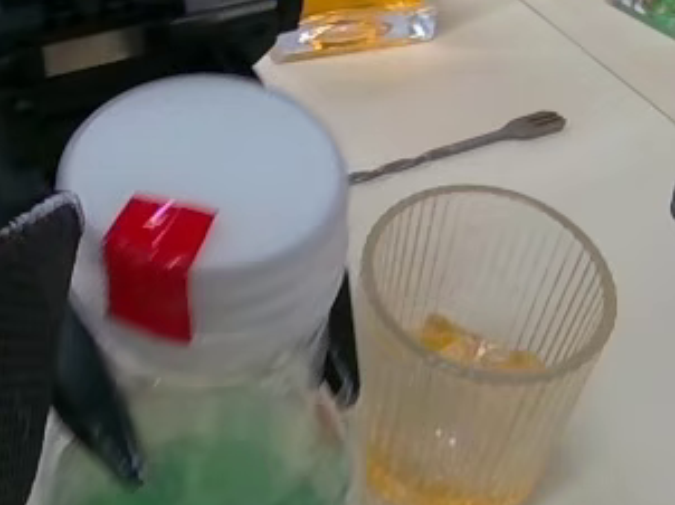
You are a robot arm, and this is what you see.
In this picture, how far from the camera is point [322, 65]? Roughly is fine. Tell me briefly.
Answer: Its depth is about 439 millimetres.
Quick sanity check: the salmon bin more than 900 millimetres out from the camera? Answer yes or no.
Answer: I can't see the salmon bin here.
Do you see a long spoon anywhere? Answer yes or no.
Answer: Yes
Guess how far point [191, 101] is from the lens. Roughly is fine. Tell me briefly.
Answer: I'd say 128 millimetres.
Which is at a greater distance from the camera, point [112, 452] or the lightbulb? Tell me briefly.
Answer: I can't find the lightbulb in this picture.
